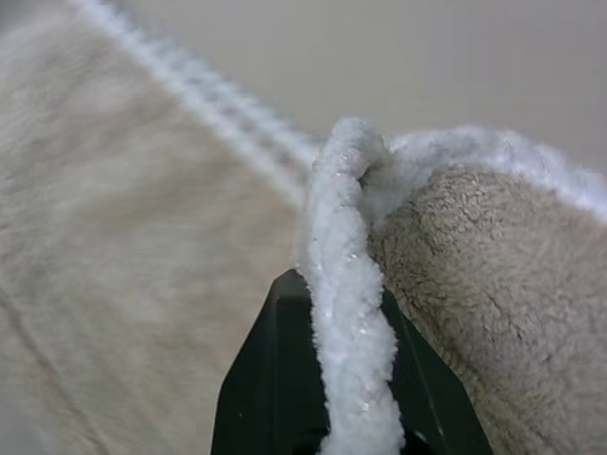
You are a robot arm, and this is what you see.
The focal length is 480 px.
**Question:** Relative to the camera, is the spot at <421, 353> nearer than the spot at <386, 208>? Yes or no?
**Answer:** Yes.

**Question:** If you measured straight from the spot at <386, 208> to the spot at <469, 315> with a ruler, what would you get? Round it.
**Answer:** 3cm.

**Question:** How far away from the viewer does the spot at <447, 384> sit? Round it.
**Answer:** 7cm.

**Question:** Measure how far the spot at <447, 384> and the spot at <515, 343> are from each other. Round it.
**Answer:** 3cm.

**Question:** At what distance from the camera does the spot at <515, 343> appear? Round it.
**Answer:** 9cm.

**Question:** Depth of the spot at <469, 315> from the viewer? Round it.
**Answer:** 9cm.

